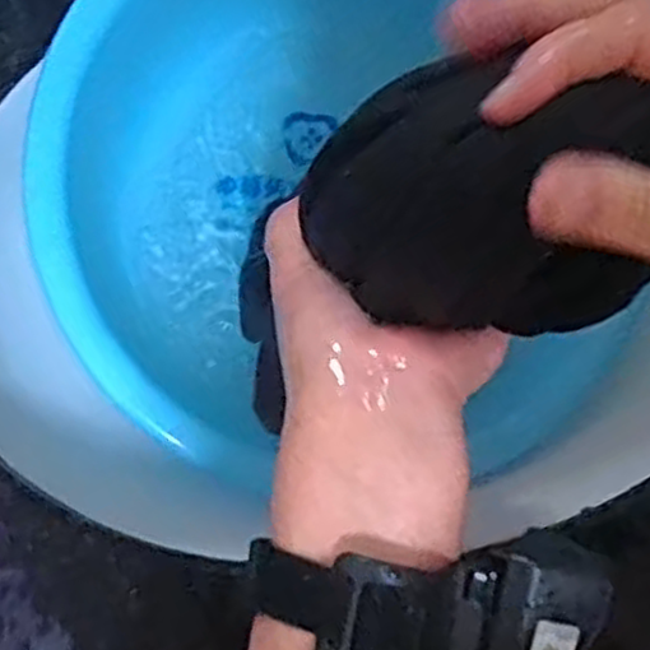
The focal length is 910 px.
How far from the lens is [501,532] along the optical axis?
0.47m

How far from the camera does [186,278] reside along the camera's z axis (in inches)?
21.64

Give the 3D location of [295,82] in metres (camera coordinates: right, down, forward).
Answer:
(-0.019, -0.148, 0.557)

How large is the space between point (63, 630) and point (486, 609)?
0.22m

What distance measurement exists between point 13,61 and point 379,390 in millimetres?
316

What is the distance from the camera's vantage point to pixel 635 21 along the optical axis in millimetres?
252

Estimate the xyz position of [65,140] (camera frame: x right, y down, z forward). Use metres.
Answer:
(-0.137, -0.097, 0.467)

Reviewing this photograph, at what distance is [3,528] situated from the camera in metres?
0.42

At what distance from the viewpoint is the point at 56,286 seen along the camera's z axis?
0.46 m

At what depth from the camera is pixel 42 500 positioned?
431 millimetres

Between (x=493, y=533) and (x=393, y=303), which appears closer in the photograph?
(x=393, y=303)

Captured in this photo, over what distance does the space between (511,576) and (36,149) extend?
31.7 cm

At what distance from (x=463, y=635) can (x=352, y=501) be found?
5.3cm

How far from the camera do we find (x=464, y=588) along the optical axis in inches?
11.34

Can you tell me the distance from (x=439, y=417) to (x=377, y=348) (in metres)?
0.03

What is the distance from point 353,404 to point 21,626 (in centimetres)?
22.4

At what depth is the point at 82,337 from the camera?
0.47m

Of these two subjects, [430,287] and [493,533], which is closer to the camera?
[430,287]

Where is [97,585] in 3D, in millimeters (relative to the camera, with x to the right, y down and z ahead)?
(-108, 125, 422)

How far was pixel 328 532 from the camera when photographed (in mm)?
280

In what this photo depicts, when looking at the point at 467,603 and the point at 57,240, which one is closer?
the point at 467,603
